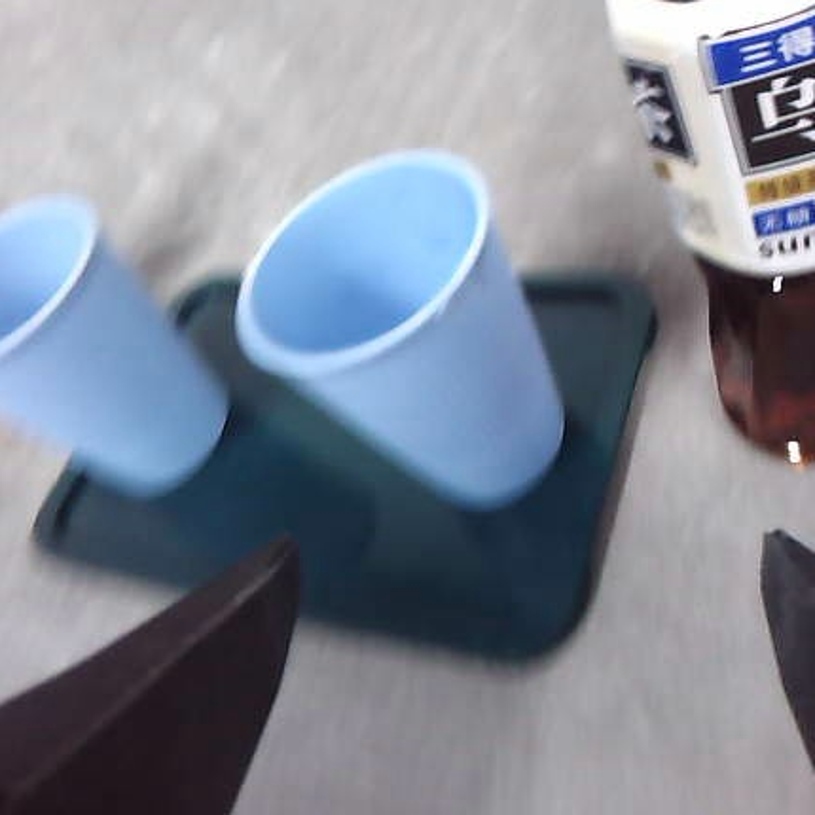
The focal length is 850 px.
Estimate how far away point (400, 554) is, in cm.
32.2
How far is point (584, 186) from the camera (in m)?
0.41
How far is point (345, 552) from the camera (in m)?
0.33
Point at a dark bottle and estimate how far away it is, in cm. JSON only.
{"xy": [762, 18], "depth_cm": 15.9}
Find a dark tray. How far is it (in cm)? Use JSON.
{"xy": [400, 563], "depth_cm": 32.0}
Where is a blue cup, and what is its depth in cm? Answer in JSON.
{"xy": [383, 298], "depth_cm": 31.5}
